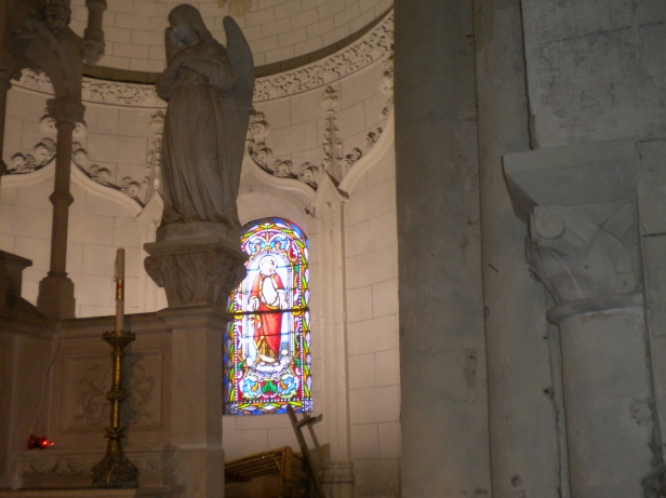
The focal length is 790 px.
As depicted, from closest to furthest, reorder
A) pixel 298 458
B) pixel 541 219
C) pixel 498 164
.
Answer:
1. pixel 541 219
2. pixel 498 164
3. pixel 298 458

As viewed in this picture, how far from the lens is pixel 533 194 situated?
93.4 inches

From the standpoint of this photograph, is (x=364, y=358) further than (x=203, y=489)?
Yes

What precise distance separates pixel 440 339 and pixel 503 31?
3.93 ft

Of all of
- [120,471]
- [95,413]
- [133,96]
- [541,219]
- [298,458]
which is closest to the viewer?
[541,219]

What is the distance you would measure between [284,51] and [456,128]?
6.77 m

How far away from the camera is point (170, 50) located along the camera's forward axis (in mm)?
5245

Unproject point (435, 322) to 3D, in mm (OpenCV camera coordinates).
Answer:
(390, 281, 3027)

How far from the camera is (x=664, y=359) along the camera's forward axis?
7.07 ft

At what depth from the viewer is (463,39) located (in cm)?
339

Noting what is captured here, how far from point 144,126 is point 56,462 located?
19.6 feet

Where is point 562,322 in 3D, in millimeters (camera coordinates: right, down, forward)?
(678, 217, 2343)

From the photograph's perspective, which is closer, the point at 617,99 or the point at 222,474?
the point at 617,99

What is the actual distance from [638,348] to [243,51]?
3.73m

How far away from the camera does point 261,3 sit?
9839mm

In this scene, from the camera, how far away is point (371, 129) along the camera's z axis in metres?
8.62

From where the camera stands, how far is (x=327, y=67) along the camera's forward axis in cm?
927

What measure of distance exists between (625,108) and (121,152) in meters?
8.03

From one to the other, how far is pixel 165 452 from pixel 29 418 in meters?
0.97

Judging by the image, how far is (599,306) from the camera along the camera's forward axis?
2.23 metres

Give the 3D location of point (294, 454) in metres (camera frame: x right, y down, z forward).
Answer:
(-0.38, 2.04, 7.83)

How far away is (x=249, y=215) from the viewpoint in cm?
973
